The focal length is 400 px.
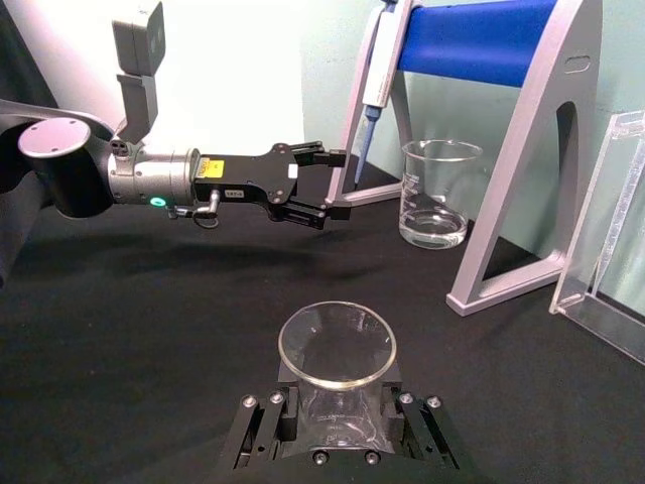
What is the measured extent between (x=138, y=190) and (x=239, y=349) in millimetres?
172

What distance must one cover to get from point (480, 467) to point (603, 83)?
0.356 meters

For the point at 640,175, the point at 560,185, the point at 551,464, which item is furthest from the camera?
the point at 560,185

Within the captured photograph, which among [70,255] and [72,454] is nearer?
[72,454]

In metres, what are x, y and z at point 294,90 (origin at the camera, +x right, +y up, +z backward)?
(-0.065, 0.391, -1.019)

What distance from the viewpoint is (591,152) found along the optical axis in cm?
37.7

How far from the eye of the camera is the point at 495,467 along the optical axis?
25.3 centimetres

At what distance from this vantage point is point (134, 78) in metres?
0.291

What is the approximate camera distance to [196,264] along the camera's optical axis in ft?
1.567

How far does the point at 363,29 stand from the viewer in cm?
71.8

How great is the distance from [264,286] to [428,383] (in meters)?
0.200

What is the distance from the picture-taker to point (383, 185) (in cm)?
69.7

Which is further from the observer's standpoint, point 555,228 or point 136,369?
point 555,228

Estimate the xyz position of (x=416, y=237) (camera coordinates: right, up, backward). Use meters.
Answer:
(0.122, 0.006, -0.501)

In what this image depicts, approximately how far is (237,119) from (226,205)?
45.3cm

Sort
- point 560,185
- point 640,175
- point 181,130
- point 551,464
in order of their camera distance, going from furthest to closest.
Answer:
1. point 181,130
2. point 560,185
3. point 640,175
4. point 551,464

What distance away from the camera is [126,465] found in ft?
0.856

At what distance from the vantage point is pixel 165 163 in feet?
1.188

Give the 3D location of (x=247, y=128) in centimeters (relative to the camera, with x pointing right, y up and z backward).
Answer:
(-18.8, 29.4, -102.6)

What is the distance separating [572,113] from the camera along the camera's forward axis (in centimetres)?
33.3

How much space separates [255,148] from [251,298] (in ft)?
2.365

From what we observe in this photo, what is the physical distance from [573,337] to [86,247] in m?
0.571

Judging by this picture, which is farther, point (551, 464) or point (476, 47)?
point (476, 47)
